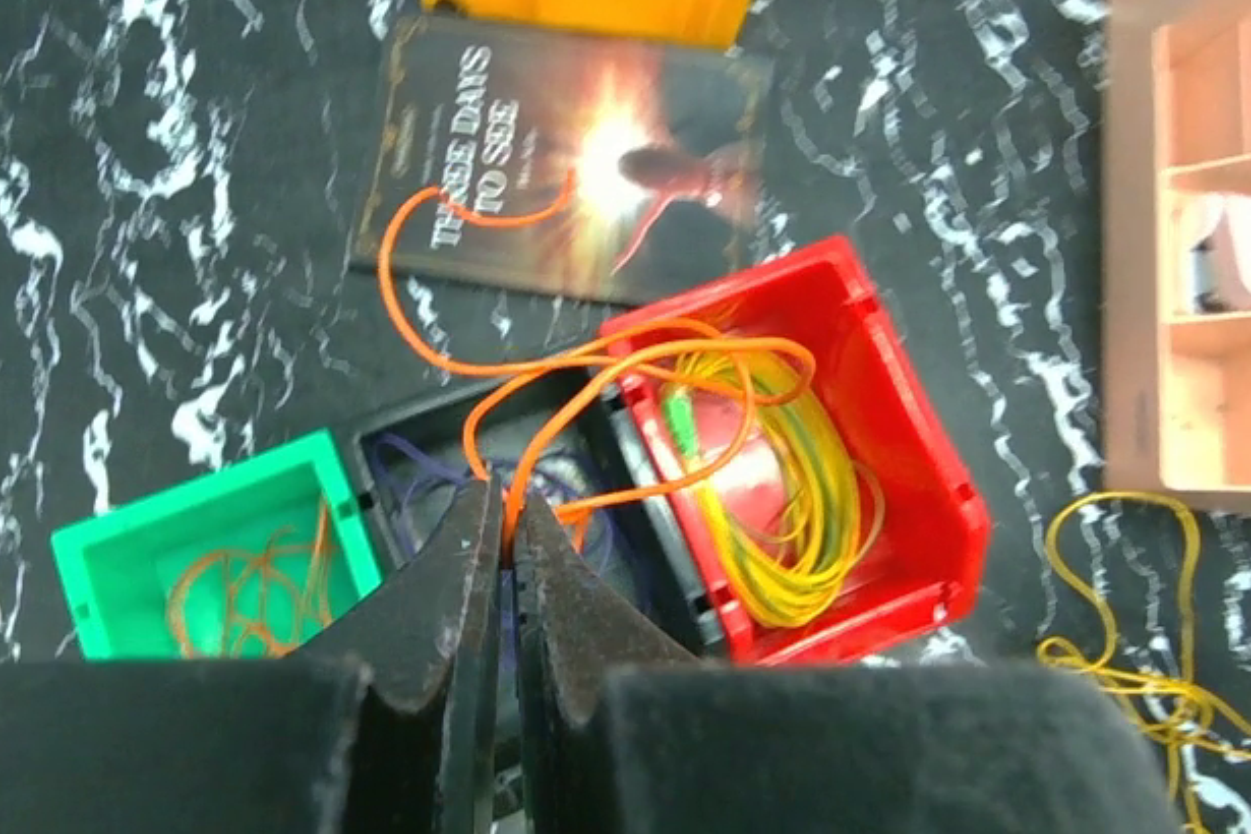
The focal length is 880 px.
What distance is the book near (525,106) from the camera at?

The camera is 19 in from the book near (525,106).

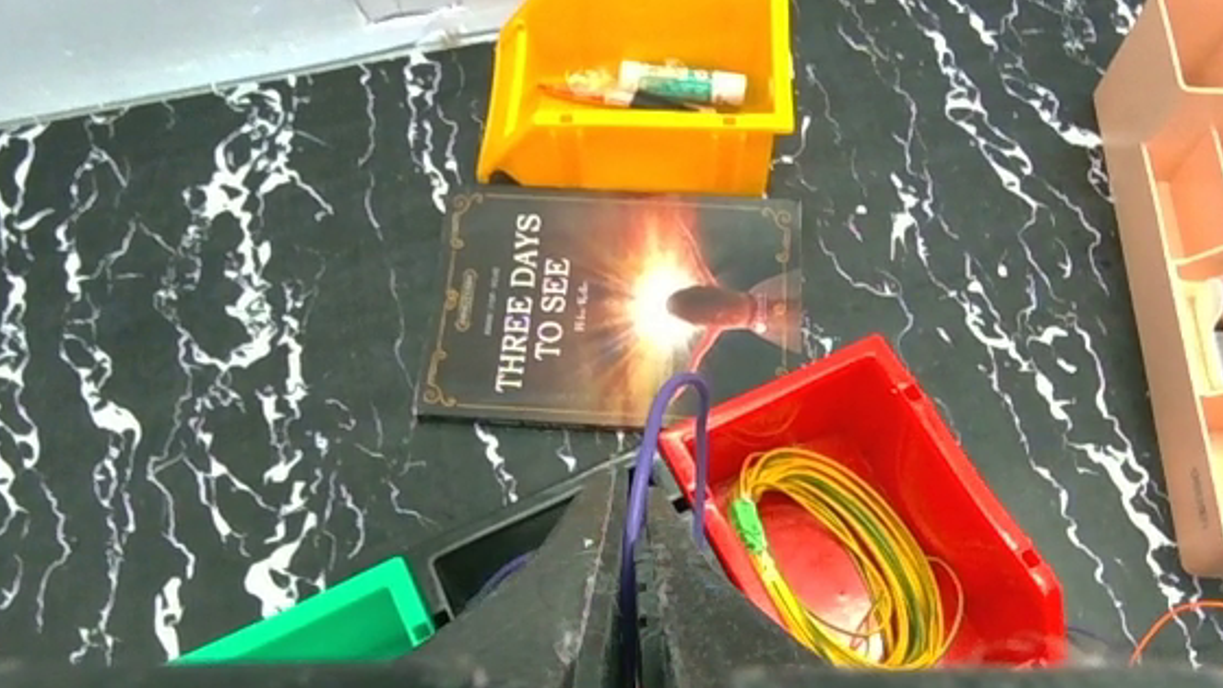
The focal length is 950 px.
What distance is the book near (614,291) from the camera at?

The camera is 21 in from the book near (614,291).

